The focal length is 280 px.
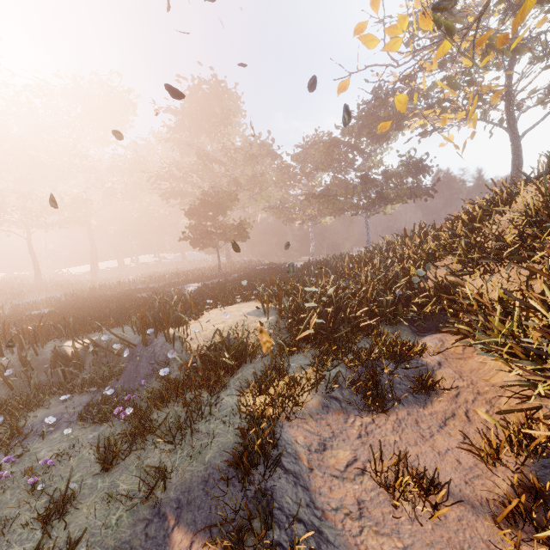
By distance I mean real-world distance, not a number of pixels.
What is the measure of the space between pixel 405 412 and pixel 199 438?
405 centimetres

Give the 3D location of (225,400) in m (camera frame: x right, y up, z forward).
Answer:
(-1.11, -2.82, 6.19)

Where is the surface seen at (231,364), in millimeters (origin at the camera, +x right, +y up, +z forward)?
(-1219, -2522, 7723)

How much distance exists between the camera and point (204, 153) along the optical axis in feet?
110

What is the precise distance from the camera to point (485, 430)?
16.3ft

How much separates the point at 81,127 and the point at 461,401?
61295 millimetres

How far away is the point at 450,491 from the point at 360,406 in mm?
2224

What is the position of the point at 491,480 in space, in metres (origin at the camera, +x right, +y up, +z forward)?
(2.81, -2.67, 3.57)

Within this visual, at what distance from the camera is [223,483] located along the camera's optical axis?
13.2ft

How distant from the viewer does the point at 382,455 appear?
184 inches

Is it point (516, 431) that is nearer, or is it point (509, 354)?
point (516, 431)

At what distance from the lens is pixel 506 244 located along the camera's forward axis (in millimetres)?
8461

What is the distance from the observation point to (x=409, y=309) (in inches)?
377

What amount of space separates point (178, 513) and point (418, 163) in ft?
114

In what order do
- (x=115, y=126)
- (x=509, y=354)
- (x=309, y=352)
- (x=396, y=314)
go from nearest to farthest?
(x=509, y=354)
(x=309, y=352)
(x=396, y=314)
(x=115, y=126)

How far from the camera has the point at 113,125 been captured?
52312mm

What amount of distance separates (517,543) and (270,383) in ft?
14.1

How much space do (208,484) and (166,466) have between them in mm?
974

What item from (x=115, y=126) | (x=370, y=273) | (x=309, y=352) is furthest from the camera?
(x=115, y=126)

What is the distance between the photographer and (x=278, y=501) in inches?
141

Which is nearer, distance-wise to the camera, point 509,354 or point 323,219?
point 509,354

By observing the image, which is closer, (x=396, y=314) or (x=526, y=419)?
(x=526, y=419)

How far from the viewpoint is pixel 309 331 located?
27.2ft
